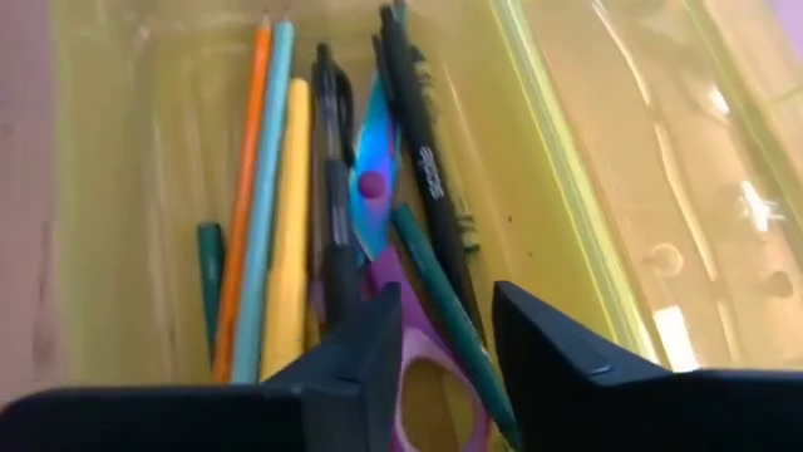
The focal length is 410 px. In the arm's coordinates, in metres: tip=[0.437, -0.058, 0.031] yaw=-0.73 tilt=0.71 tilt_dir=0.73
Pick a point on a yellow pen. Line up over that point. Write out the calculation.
Yellow pen: pixel (285, 309)
Where the gripper would land: (434, 310)
Gap right in the picture ≈ -0.046 m
Gap up in the picture ≈ -0.002 m
Picture right, in the arm's axes = (cos(yaw), sin(yaw)) = (cos(-0.73), sin(-0.73)) = (0.745, -0.667)
Picture up, in the arm's axes = (-sin(yaw), cos(yaw)) = (0.667, 0.745)
Move = gap right * picture right + gap up * picture up = -0.046 * (0.745, -0.667) + (-0.002) * (0.667, 0.745) = (-0.036, 0.029) m
Target = tip + move = (0.437, -0.058) + (-0.036, 0.029) = (0.401, -0.029) m
Distance to move = sqrt((-0.036)^2 + 0.029^2) = 0.046 m
Already lined up (within 0.02 m)? 0.046 >= 0.02, so no
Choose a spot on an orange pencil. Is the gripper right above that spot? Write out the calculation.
Orange pencil: pixel (232, 271)
Where the gripper would land: (434, 310)
Gap right in the picture ≈ -0.065 m
Gap up in the picture ≈ 0.011 m
Picture right, in the arm's axes = (cos(yaw), sin(yaw)) = (cos(-0.73), sin(-0.73)) = (0.745, -0.667)
Picture up, in the arm's axes = (-sin(yaw), cos(yaw)) = (0.667, 0.745)
Move = gap right * picture right + gap up * picture up = -0.065 * (0.745, -0.667) + 0.011 * (0.667, 0.745) = (-0.041, 0.052) m
Target = tip + move = (0.437, -0.058) + (-0.041, 0.052) = (0.396, -0.006) m
Distance to move = sqrt((-0.041)^2 + 0.052^2) = 0.066 m
Lined up (within 0.02 m)? 0.066 >= 0.02, so no
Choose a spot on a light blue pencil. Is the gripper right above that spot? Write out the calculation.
Light blue pencil: pixel (260, 226)
Where the gripper would land: (434, 310)
Gap right in the picture ≈ -0.057 m
Gap up in the picture ≈ 0.025 m
Picture right, in the arm's axes = (cos(yaw), sin(yaw)) = (cos(-0.73), sin(-0.73)) = (0.745, -0.667)
Picture up, in the arm's axes = (-sin(yaw), cos(yaw)) = (0.667, 0.745)
Move = gap right * picture right + gap up * picture up = -0.057 * (0.745, -0.667) + 0.025 * (0.667, 0.745) = (-0.026, 0.057) m
Target = tip + move = (0.437, -0.058) + (-0.026, 0.057) = (0.411, -0.001) m
Distance to move = sqrt((-0.026)^2 + 0.057^2) = 0.063 m
Lined up (within 0.02 m)? 0.063 >= 0.02, so no
